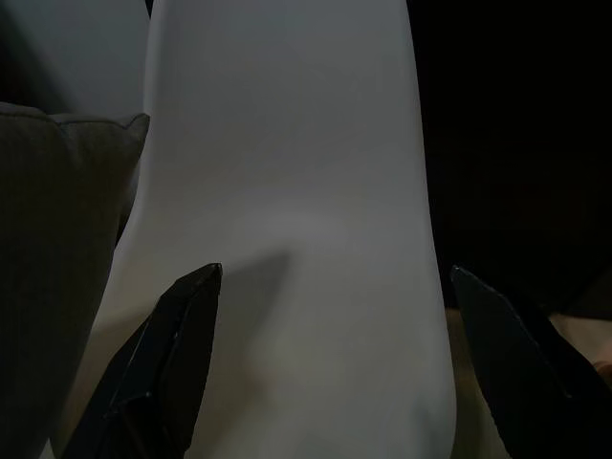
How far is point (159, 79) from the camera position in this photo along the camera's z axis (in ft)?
1.629

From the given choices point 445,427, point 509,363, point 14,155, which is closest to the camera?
point 509,363

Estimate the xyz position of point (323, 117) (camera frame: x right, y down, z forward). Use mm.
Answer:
(24, -143, 520)

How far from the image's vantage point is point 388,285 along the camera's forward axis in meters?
0.504

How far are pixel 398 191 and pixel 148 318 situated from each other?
0.490m

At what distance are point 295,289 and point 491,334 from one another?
43.3cm

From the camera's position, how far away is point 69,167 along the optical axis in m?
0.252

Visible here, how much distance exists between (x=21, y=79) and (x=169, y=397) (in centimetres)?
105.2

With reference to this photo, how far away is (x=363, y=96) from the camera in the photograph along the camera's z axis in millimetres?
496

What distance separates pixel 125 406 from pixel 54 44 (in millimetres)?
984

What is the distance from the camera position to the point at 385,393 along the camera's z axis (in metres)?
0.417

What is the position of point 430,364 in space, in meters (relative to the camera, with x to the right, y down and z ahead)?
(0.139, 0.156, 0.430)

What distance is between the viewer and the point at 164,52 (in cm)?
48.3

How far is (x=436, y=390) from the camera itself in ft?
1.348

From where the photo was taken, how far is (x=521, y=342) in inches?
3.11

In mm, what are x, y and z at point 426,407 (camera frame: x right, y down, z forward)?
(126, 191, 401)

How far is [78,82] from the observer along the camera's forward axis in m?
0.852

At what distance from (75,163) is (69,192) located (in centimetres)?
1.9

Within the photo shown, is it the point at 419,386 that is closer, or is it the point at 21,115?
the point at 21,115

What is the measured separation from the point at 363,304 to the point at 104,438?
17.68 inches

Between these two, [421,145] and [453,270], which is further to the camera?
[421,145]

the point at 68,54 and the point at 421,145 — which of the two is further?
the point at 68,54

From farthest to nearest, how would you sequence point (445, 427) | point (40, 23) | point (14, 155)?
1. point (40, 23)
2. point (445, 427)
3. point (14, 155)
